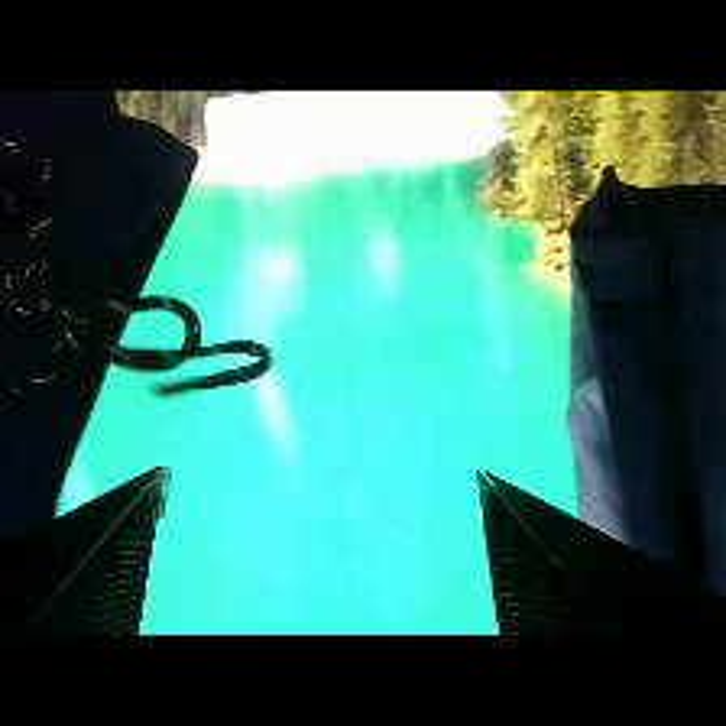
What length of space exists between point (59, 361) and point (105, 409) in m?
0.032

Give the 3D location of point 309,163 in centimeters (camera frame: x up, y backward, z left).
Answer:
(11.2, -34.8, 0.3)

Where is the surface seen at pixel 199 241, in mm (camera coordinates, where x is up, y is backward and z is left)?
(77, -351, 55)

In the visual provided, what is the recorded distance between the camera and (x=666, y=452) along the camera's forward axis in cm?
33.9

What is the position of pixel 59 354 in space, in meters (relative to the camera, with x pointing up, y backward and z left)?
(0.023, -0.353, 0.121)

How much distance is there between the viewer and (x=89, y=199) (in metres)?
0.351

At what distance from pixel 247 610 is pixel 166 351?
0.128 meters

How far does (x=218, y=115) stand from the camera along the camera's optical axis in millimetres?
349

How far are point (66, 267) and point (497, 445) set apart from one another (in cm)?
21.9

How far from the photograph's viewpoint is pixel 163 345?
35.1 centimetres

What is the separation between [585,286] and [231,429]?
0.574 ft

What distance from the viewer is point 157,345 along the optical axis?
0.351 meters

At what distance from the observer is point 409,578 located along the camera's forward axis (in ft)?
1.133

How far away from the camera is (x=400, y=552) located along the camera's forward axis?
34.6 centimetres

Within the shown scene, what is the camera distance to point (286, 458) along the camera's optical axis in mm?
348

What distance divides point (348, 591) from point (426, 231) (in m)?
0.172

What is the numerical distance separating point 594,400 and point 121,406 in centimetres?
22.0

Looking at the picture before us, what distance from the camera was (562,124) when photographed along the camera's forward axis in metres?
0.336
